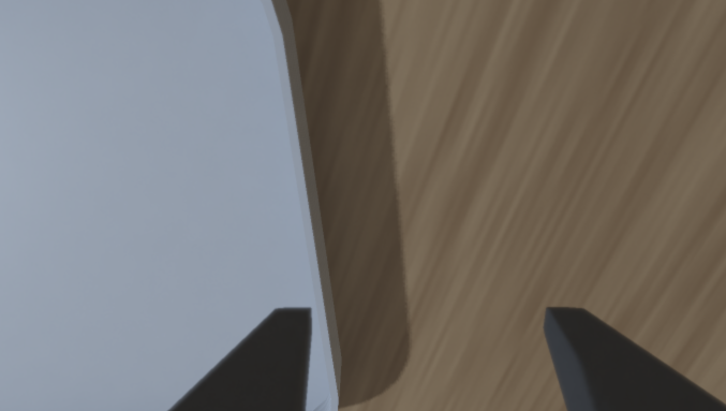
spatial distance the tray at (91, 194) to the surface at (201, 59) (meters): 0.06
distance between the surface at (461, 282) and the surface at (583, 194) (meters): 0.05
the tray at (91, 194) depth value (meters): 0.21
